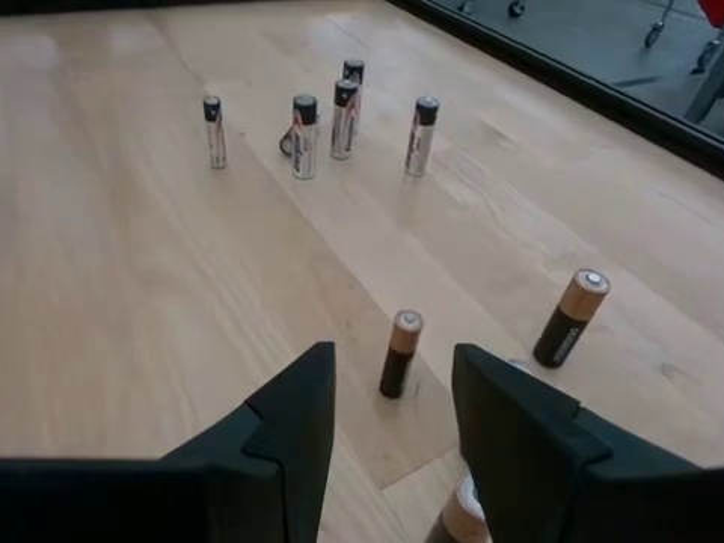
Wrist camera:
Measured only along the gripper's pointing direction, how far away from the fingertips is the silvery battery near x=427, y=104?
20.7 cm
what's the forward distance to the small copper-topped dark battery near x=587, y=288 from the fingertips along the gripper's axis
7.2 cm
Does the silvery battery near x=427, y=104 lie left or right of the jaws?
right
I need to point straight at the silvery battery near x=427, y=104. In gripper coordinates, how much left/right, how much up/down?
right by 3.3 cm, up by 4.9 cm
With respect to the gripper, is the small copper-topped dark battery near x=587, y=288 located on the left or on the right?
right
